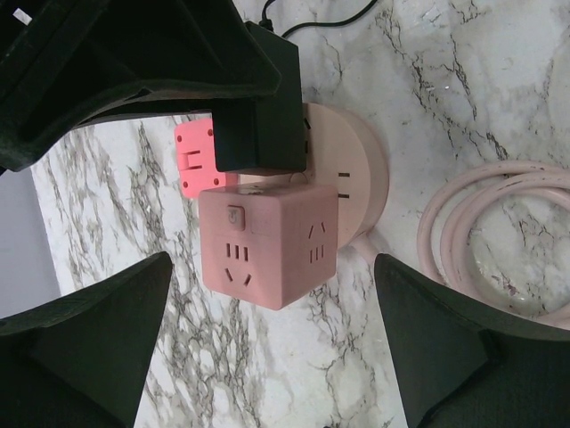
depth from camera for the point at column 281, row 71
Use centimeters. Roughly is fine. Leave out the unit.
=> 18
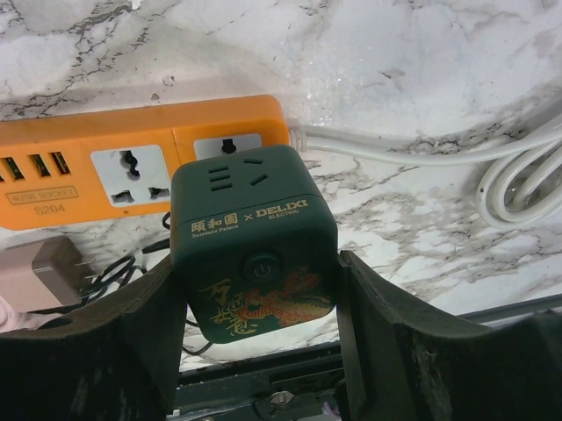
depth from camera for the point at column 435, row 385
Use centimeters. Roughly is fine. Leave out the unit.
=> 6
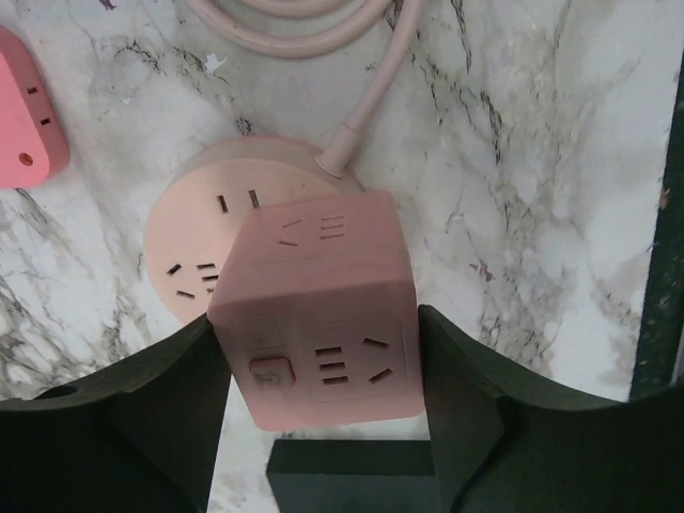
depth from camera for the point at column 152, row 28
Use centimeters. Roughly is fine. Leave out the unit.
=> 17
